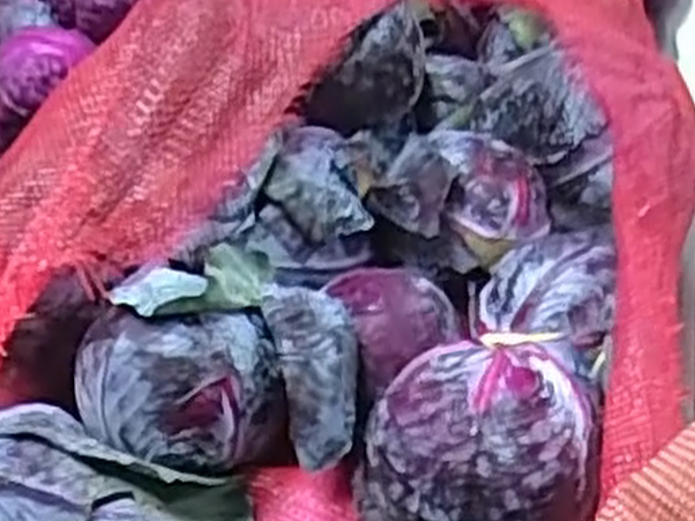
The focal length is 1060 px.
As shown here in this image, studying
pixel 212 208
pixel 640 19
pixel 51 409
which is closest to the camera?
pixel 51 409

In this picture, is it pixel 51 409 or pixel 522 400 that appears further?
pixel 51 409

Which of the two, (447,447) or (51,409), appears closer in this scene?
(447,447)

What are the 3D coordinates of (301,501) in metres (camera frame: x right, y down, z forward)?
(-0.030, 0.159, 0.690)

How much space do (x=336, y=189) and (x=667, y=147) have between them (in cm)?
24.2

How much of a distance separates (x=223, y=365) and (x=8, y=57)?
45.7cm

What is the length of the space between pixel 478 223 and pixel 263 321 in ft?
0.58

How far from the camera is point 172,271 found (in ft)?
2.26

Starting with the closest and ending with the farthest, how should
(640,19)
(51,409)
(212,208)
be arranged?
(51,409) → (212,208) → (640,19)

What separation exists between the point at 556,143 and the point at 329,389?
0.28 m

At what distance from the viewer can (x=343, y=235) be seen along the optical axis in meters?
0.77

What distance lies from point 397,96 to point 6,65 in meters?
0.38

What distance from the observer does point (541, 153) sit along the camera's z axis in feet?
2.66

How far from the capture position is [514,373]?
0.61 metres

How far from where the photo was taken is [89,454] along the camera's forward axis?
626 millimetres

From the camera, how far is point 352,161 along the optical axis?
2.567 feet

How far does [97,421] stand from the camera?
2.189ft

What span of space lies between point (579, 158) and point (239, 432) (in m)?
0.33

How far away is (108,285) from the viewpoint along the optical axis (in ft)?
2.26

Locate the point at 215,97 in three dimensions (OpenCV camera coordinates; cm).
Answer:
(-9.3, -11.4, 74.4)

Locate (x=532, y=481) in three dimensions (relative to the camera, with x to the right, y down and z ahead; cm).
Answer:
(10.1, 12.1, 57.9)

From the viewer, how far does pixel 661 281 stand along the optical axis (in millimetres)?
666
